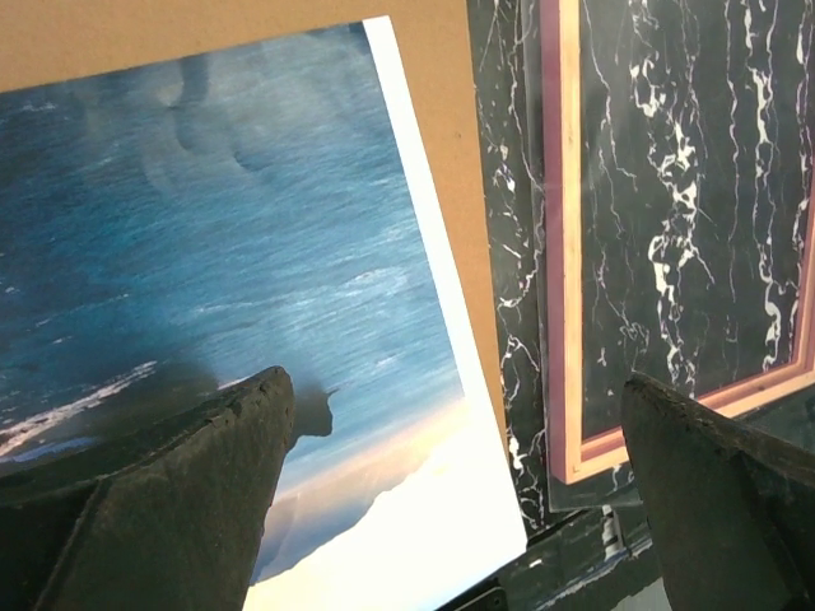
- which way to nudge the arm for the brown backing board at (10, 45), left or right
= left
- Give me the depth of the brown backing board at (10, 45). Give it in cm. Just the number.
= 23.3
